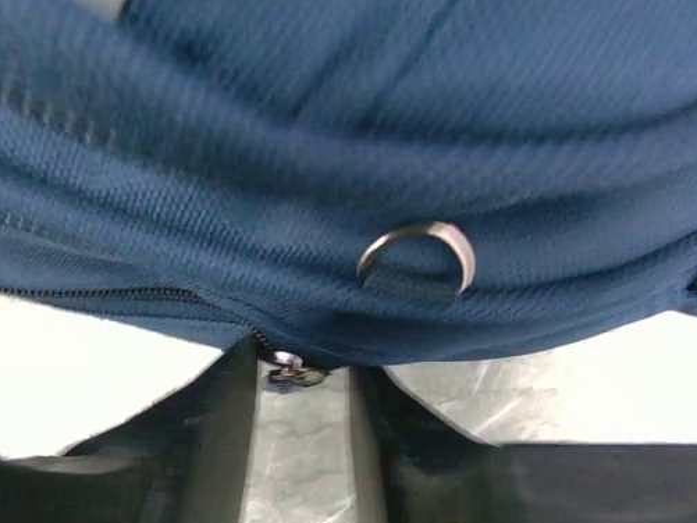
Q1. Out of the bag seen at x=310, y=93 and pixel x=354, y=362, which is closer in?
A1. the bag seen at x=310, y=93

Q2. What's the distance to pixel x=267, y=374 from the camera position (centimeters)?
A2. 14.6 cm

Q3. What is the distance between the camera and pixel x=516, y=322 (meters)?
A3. 0.095 m

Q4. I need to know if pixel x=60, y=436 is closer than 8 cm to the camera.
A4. no

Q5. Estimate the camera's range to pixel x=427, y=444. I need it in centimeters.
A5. 7.9 cm

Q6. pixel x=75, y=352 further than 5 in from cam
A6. yes

